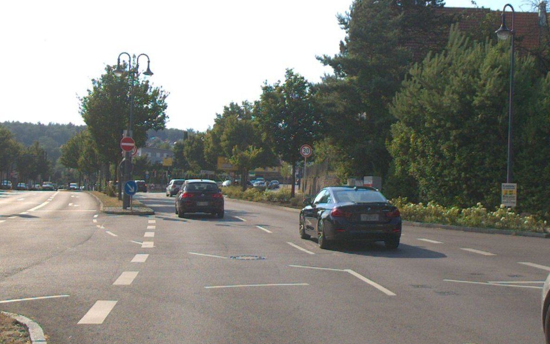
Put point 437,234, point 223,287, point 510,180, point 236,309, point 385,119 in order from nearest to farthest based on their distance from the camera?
point 236,309
point 223,287
point 437,234
point 510,180
point 385,119

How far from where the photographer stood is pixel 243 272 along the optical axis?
1229cm

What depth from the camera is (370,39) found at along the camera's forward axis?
41546 mm

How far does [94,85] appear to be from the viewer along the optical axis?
44664 millimetres

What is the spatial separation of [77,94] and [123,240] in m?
27.2

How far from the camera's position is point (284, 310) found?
875cm

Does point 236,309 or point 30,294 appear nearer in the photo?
point 236,309

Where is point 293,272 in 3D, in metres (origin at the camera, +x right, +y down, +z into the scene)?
(0.32, 1.58, 12.55)

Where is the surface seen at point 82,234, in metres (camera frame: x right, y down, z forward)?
(-5.02, 1.54, 19.71)

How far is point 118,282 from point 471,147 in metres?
20.9

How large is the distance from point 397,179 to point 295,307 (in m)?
25.4

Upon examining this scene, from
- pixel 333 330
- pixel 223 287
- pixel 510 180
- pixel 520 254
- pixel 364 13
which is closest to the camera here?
pixel 333 330

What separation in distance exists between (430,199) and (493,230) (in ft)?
26.4

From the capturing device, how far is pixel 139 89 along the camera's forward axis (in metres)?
44.3

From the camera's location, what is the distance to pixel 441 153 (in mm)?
30890

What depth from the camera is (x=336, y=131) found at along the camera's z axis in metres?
40.8

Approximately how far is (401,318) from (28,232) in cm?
1409

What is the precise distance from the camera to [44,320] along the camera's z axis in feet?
26.4

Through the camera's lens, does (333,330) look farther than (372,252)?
No

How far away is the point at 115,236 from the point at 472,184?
15.3 metres

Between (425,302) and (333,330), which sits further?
(425,302)

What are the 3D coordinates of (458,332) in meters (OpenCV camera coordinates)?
(1.87, 1.56, 7.70)

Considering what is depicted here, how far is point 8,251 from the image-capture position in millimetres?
15080
